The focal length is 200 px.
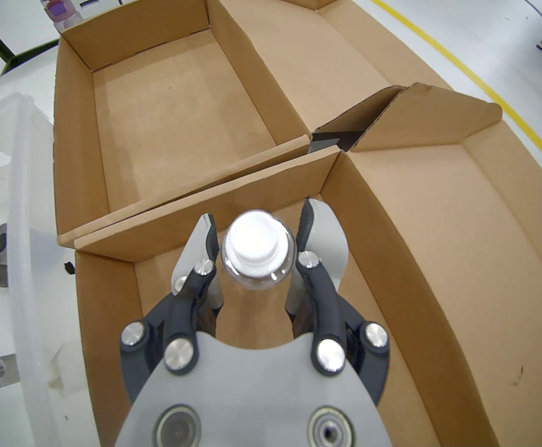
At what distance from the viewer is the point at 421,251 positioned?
0.131 meters

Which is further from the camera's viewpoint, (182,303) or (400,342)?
(400,342)

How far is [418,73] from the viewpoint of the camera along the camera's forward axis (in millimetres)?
269

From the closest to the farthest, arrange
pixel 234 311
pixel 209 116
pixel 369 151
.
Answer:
pixel 369 151, pixel 234 311, pixel 209 116

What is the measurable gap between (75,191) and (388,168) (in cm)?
27.6

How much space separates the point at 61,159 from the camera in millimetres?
177

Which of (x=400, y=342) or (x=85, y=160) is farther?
(x=85, y=160)

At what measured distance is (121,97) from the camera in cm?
27.9

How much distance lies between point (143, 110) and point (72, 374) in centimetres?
31.0

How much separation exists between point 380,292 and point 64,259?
32.3 centimetres

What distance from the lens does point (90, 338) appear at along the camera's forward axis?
0.411ft

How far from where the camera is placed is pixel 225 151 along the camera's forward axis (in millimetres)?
239

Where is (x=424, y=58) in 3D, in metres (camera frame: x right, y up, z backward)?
(0.992, 0.980, -1.155)

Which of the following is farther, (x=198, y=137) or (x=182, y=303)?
(x=198, y=137)

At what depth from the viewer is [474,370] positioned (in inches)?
4.14

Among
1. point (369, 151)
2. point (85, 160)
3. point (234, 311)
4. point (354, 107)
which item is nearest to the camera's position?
point (354, 107)

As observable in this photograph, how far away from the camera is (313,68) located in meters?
0.213

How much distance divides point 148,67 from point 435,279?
1.412 feet

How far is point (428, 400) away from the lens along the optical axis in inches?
5.65

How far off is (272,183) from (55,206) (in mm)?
172

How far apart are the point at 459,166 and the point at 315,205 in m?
0.213

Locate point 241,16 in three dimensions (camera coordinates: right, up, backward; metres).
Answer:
(-0.029, 0.236, -0.226)

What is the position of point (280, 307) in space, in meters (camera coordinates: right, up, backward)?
(0.013, -0.083, -0.183)
